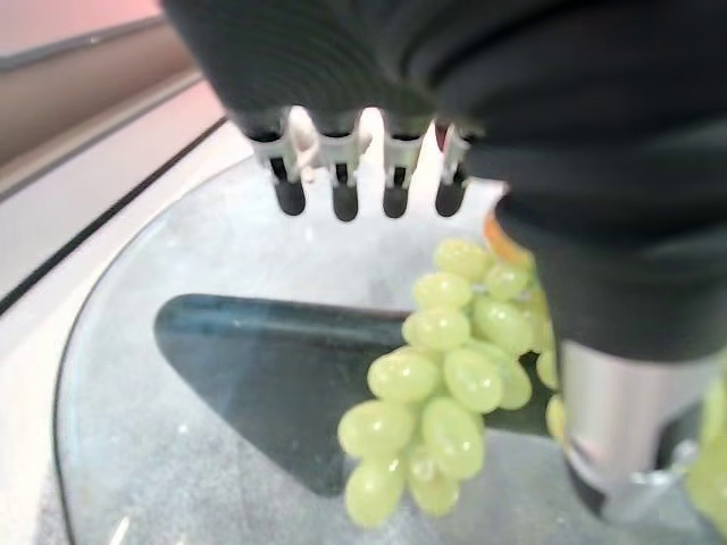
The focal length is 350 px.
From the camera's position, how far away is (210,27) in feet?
0.208

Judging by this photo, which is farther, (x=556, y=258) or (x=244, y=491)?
(x=244, y=491)

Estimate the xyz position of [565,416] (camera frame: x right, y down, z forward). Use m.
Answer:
(0.041, 0.027, 0.077)

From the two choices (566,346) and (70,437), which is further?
(70,437)

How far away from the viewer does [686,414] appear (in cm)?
6.3

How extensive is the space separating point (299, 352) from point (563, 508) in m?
0.164

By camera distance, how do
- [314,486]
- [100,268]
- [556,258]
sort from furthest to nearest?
[100,268] > [314,486] > [556,258]

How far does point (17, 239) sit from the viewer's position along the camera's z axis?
973mm

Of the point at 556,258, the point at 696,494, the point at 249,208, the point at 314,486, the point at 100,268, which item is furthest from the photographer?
the point at 100,268

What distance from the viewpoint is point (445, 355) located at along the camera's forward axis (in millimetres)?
154

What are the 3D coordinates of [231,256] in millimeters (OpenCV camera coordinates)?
(-137, -34, 340)

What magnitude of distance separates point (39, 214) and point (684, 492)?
1449 mm

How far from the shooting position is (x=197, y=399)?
0.775 feet

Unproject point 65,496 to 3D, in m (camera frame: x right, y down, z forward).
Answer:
(-0.162, 0.108, 0.183)

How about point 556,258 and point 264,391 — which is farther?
point 264,391

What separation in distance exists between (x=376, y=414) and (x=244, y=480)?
0.396ft

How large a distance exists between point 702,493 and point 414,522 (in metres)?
0.107

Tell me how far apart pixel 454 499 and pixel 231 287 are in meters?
0.246

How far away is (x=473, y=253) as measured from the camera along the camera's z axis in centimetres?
18.8

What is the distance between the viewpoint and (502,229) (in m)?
0.057

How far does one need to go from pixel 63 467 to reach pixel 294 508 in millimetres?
131

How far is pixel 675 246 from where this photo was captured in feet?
0.159

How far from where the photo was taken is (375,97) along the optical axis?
82 mm
